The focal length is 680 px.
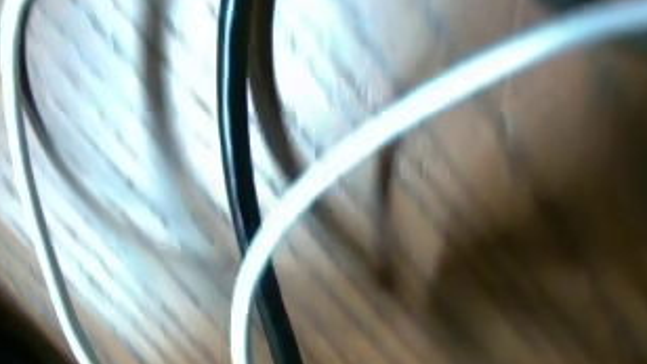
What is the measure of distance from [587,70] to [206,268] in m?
0.076

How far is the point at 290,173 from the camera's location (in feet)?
0.385

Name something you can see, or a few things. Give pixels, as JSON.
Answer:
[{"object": "black cable", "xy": [238, 158]}, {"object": "white cable", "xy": [486, 74]}]

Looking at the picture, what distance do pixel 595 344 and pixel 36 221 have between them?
108 millimetres

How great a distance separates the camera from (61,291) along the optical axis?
143mm

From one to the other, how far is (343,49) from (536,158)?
1.33 inches

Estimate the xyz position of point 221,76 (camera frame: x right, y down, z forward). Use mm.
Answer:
(-16, -16, 107)

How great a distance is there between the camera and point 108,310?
14.5 cm

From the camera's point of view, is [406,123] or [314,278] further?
[314,278]

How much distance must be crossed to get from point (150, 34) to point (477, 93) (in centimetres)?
5.4

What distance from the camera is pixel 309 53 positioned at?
0.351 feet

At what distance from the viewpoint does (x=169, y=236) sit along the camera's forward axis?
0.131 m

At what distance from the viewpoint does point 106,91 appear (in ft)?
0.395

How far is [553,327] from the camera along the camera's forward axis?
0.117m

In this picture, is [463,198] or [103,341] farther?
[103,341]

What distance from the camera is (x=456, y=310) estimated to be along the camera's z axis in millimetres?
121

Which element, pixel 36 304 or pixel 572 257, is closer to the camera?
pixel 572 257

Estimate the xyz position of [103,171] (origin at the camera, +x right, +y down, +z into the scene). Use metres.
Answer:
(-0.041, -0.002, 0.128)
